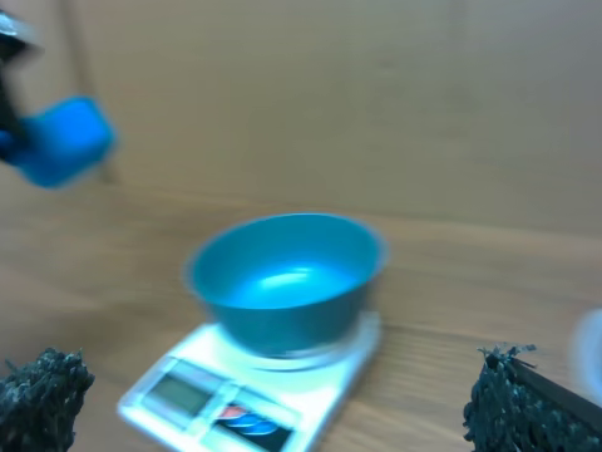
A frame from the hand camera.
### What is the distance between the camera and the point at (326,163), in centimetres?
Its depth is about 69.4 centimetres.

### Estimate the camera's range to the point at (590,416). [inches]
It's 2.6 inches away.

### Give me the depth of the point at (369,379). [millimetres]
The depth is 347 millimetres.

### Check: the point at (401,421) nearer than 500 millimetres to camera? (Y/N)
Y

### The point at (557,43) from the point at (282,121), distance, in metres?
It's about 0.399 metres.

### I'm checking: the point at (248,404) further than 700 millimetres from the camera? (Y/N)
N

